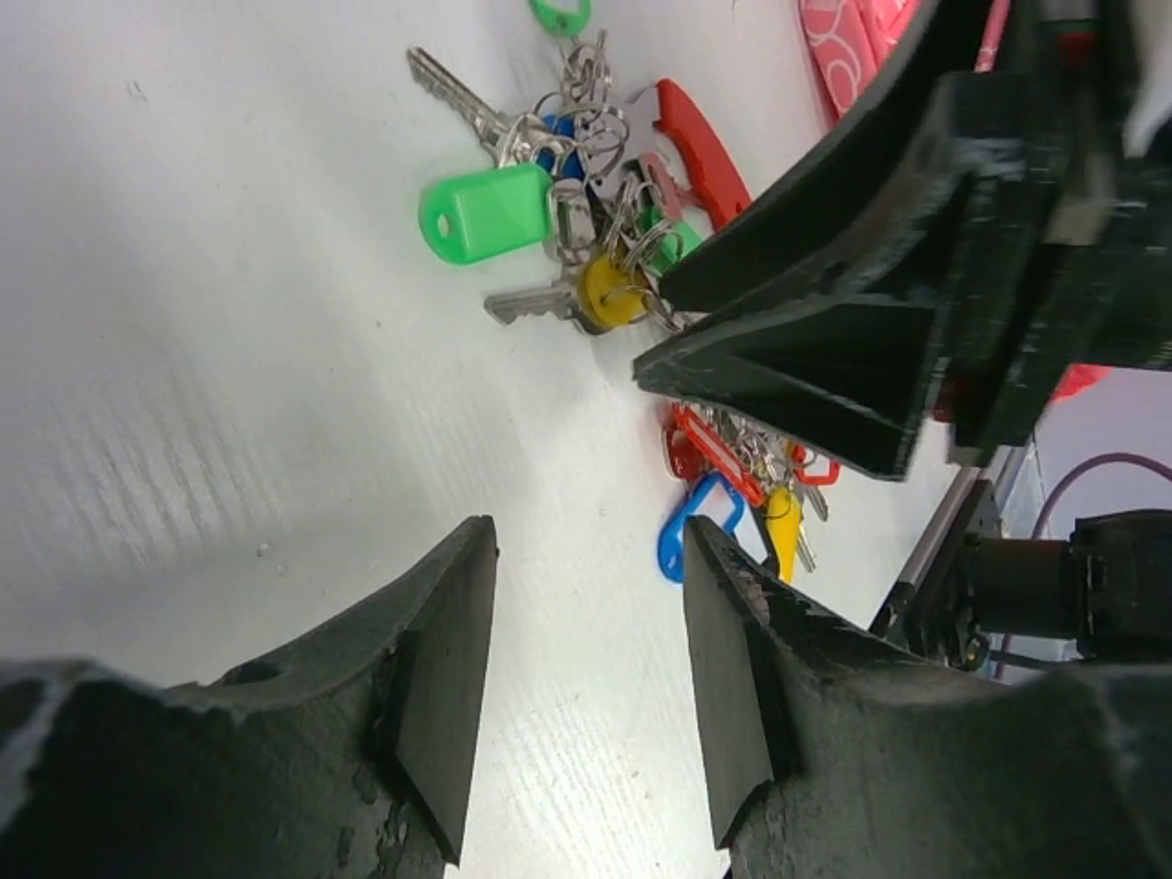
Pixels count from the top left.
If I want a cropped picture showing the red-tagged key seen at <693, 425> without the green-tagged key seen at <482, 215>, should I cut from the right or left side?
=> left
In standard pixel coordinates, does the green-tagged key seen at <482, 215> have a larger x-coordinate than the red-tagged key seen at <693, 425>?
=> no
